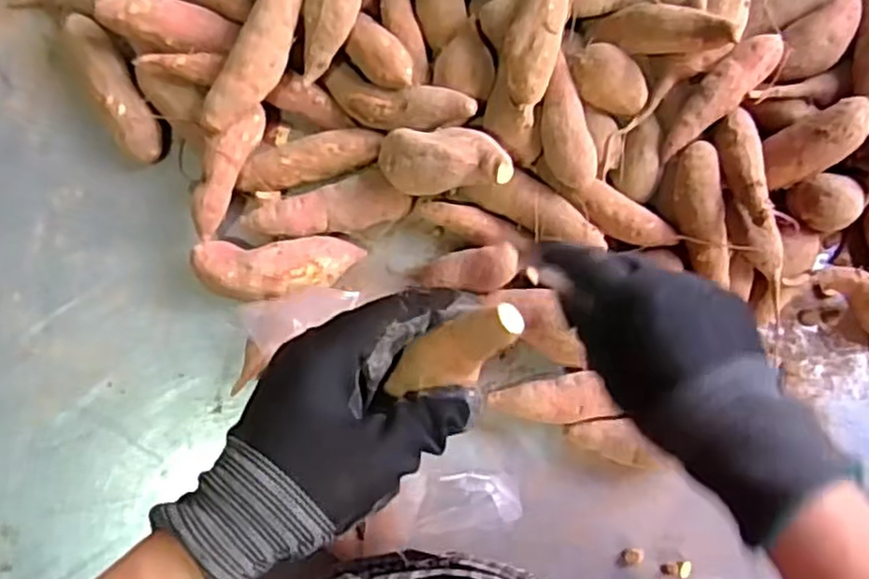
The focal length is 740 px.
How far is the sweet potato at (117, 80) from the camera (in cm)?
54.1
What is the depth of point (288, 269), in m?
0.52
